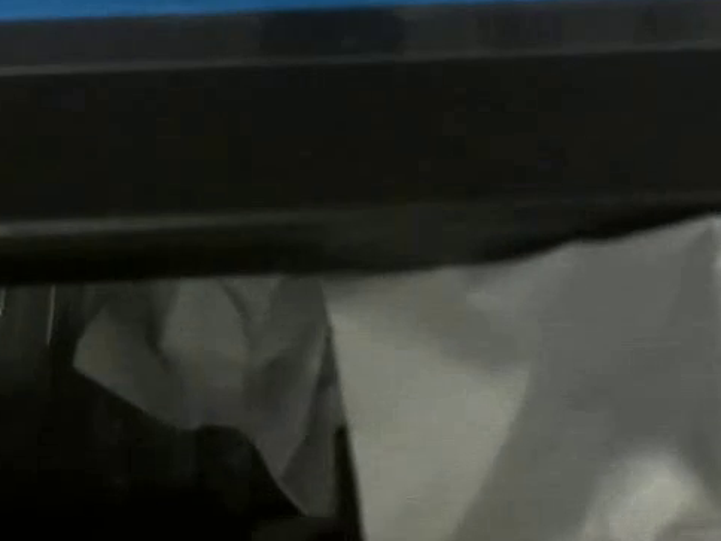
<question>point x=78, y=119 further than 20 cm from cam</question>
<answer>No</answer>
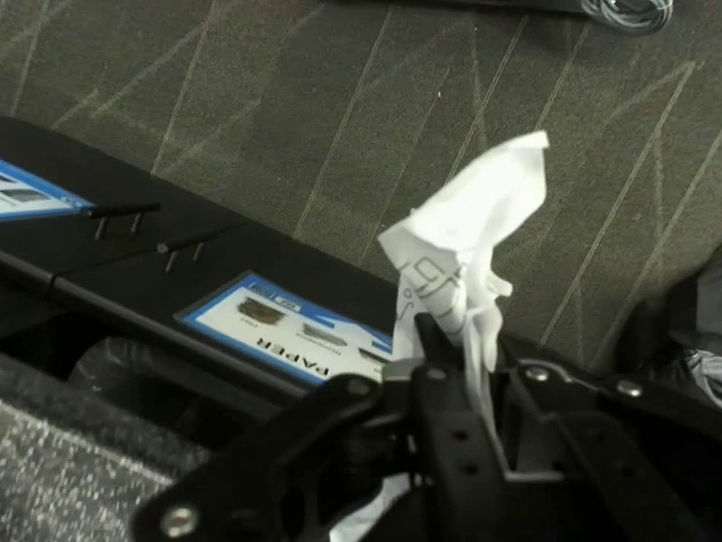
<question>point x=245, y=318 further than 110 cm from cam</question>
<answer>No</answer>
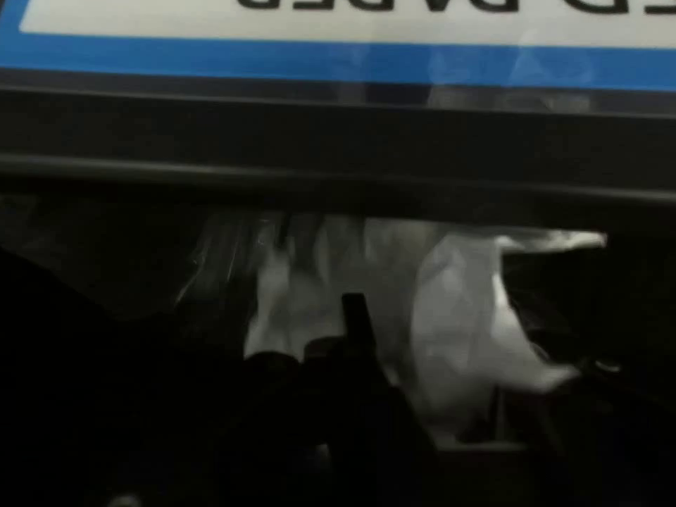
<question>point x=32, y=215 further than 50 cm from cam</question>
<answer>No</answer>
